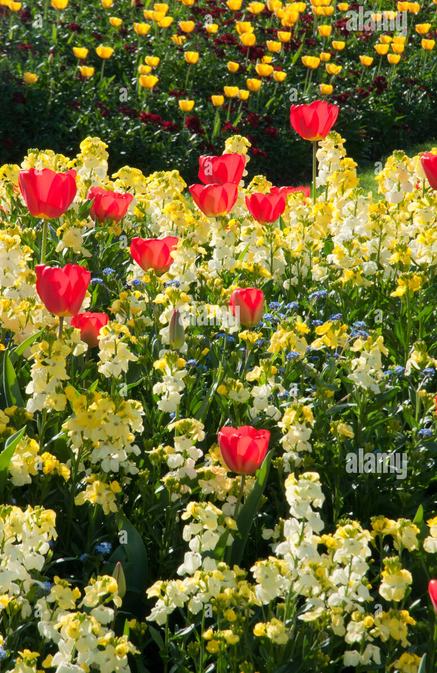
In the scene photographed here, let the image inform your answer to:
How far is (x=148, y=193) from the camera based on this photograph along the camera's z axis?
8.15 m

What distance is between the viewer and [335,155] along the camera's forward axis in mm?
8038

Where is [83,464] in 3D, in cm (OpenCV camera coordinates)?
(-40, 38, 486)

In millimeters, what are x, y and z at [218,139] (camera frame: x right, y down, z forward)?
(0, -1758, 14796)

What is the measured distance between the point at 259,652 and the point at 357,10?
15.9m

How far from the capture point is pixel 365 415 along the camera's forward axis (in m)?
5.26

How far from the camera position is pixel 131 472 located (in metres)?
4.62

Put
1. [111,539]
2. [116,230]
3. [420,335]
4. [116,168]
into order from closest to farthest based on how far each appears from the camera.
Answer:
[111,539]
[420,335]
[116,230]
[116,168]

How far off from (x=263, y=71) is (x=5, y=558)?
450 inches

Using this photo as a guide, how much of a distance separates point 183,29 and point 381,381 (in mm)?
11027

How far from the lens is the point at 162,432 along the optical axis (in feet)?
17.0

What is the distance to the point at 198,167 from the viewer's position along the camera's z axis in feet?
48.1

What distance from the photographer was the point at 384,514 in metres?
5.18

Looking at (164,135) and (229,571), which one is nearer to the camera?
(229,571)

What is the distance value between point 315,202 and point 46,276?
3363 mm

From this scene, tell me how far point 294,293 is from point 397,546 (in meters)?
3.00

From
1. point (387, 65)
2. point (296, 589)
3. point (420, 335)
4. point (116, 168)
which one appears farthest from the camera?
point (387, 65)

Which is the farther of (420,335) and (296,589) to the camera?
(420,335)

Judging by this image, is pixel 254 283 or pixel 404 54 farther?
pixel 404 54

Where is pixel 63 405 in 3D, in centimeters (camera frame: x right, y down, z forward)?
(-43, 19, 462)

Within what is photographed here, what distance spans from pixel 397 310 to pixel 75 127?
26.9 feet

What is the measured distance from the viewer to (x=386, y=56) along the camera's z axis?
1895cm

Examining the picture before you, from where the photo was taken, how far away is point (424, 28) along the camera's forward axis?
702 inches
